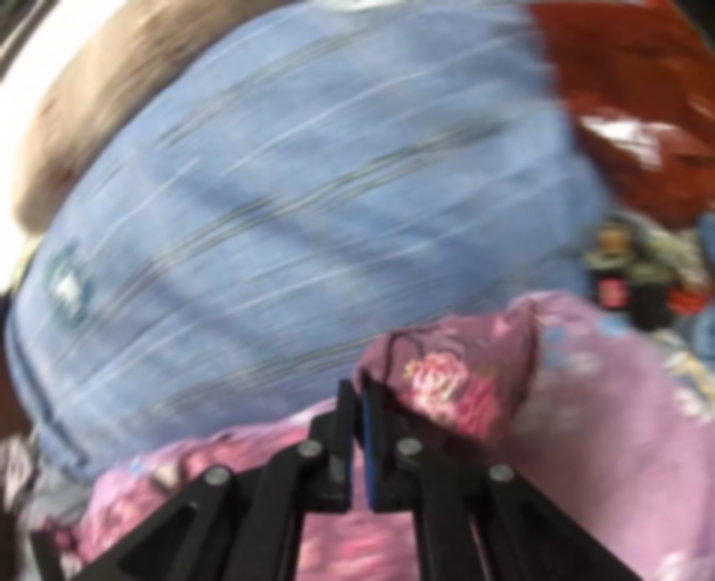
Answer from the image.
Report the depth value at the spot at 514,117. From the lens, the spot at 514,117 is about 0.233 metres away.
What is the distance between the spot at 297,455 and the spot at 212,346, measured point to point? The estimated distance from the spot at 212,346 to the spot at 297,455 is 0.257 metres.
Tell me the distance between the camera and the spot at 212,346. From where the picture was taken, the spot at 212,346 is about 0.285 metres away.
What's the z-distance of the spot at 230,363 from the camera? The distance between the lens and the spot at 230,363 is 0.290 metres.
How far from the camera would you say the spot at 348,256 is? Measured from the camera, the spot at 348,256 is 0.263 metres away.
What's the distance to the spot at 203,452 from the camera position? The spot at 203,452 has a depth from the camera of 0.294 metres.
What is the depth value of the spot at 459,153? The camera is separated from the spot at 459,153 by 0.246 metres.
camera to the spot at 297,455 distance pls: In this image, the depth of the spot at 297,455 is roughly 0.068 metres.
